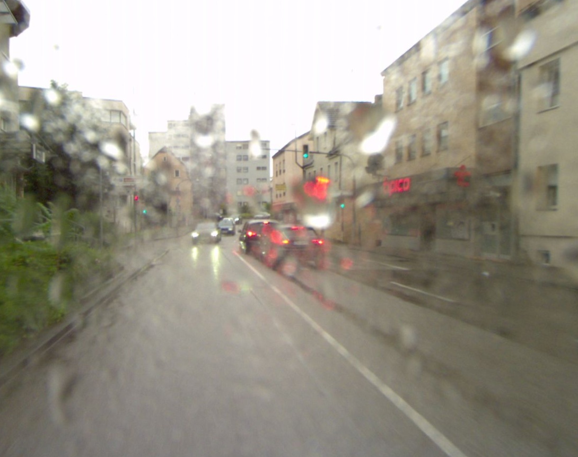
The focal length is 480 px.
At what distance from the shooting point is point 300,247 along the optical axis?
15.9 meters

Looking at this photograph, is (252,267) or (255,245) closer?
(252,267)

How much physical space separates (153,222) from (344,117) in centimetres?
3463

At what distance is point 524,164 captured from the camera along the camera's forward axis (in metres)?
16.8

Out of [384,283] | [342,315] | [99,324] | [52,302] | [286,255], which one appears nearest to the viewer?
[52,302]

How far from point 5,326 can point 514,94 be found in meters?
15.9

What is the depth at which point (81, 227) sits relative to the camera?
21858 millimetres

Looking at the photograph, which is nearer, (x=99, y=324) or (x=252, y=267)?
(x=99, y=324)

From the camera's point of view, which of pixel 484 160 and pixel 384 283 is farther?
pixel 484 160

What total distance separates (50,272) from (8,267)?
706 millimetres

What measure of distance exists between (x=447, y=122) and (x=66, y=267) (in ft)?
58.4

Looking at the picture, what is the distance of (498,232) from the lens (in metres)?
18.6

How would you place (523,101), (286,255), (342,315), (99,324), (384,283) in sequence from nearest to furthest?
(99,324)
(342,315)
(384,283)
(286,255)
(523,101)

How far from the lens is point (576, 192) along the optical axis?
48.3 feet

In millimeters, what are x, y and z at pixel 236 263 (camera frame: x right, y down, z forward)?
(-2181, 1329, 18545)

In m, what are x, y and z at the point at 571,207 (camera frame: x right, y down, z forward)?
(7.37, -0.56, 14.89)

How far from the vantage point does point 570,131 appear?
14.9 m

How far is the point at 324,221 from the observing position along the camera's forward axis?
136ft

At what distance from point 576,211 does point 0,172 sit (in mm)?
19421

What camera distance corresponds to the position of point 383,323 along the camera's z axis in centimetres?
815

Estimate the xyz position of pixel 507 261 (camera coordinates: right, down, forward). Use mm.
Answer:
(7026, 1110, 18063)

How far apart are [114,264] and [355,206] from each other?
21.6 metres

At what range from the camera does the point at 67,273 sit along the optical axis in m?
7.75
